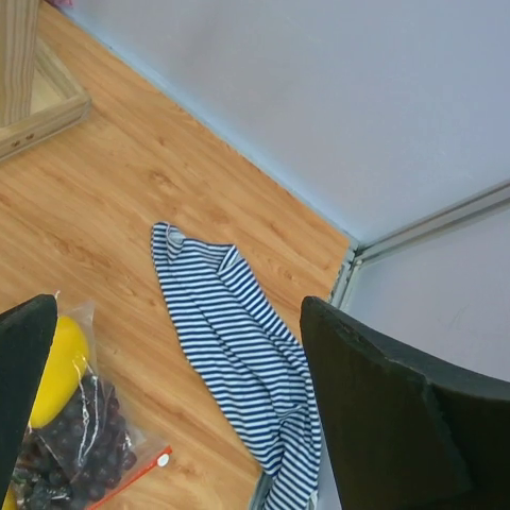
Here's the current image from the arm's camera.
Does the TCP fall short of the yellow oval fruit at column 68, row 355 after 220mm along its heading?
no
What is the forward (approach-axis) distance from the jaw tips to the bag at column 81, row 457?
Moving straight along its axis, the tool tip reaches the level of the bag at column 81, row 457 after 33mm.
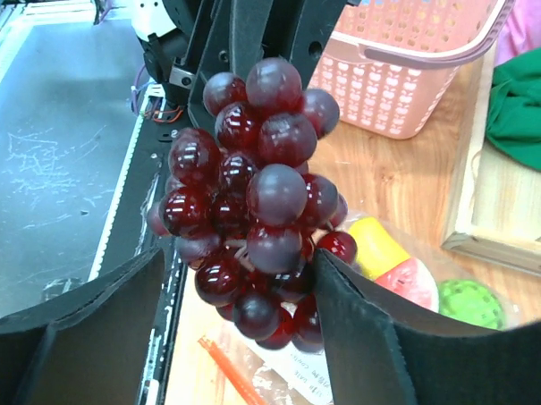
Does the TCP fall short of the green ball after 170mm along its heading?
no
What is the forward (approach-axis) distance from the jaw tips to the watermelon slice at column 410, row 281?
Moving straight along its axis, the tool tip reaches the level of the watermelon slice at column 410, row 281 after 96mm.
